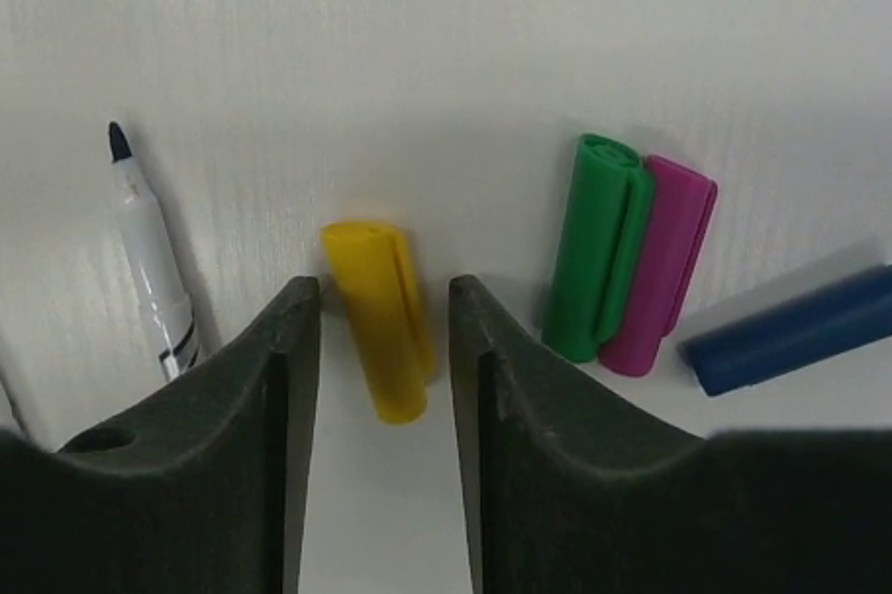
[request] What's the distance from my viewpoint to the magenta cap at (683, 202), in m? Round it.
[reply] about 0.13 m
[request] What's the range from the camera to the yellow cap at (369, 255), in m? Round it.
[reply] about 0.14 m
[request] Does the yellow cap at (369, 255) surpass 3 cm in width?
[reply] no
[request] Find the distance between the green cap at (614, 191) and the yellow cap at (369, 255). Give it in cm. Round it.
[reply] about 4 cm
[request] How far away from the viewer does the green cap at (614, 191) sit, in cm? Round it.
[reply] about 13 cm
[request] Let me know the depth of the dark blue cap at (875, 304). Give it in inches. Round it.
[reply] about 5 in
